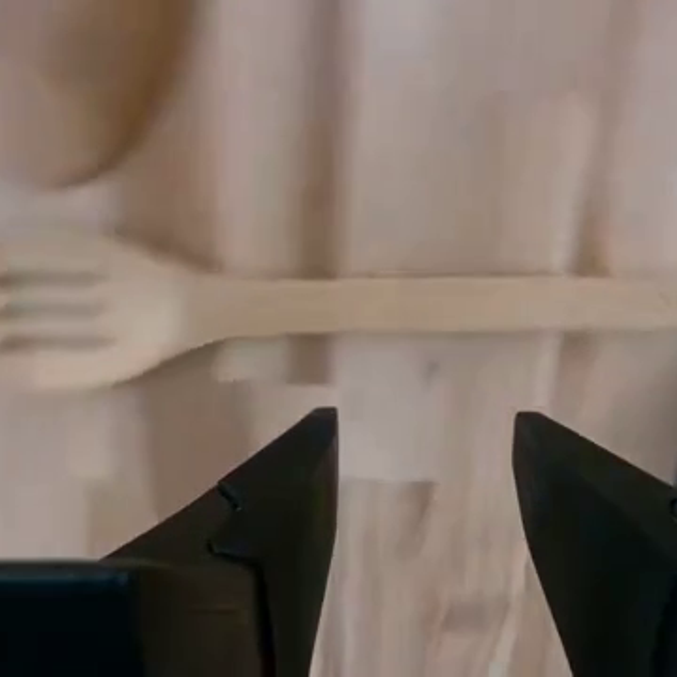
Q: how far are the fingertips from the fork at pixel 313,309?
5.3 inches
